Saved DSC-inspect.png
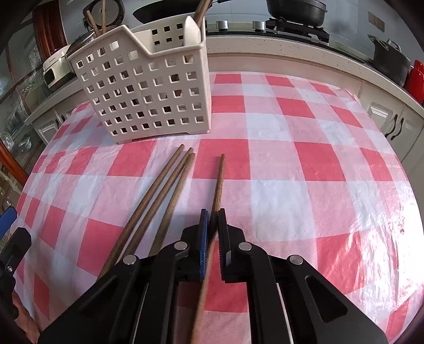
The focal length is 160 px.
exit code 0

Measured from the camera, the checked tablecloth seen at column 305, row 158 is 16 cm away.
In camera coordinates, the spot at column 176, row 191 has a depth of 15 cm.
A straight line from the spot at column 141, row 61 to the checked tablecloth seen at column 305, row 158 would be 20 cm long.
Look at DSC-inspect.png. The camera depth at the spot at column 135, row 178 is 17 cm.
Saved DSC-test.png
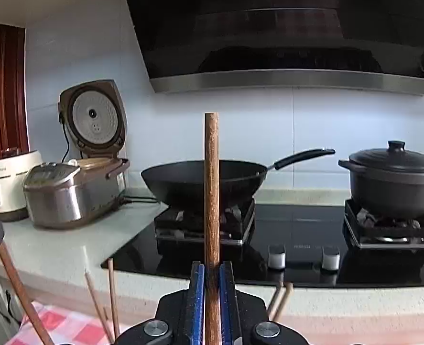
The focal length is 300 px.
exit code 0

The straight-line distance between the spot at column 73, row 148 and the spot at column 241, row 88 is 72 cm.
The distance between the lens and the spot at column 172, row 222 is 68 cm.
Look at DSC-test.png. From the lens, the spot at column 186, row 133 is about 102 cm away.
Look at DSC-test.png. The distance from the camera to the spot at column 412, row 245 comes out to 53 cm.
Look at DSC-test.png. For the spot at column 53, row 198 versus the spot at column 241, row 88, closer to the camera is the spot at column 53, row 198.
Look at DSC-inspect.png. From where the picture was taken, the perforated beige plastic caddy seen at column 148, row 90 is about 14 cm away.
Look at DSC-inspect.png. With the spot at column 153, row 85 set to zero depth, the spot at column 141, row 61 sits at -2 cm.
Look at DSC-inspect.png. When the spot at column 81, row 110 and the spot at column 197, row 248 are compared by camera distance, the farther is the spot at column 81, row 110.
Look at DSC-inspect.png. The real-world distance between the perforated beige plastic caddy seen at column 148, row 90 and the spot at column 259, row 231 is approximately 17 cm.
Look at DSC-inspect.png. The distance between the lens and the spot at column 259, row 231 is 12 cm.
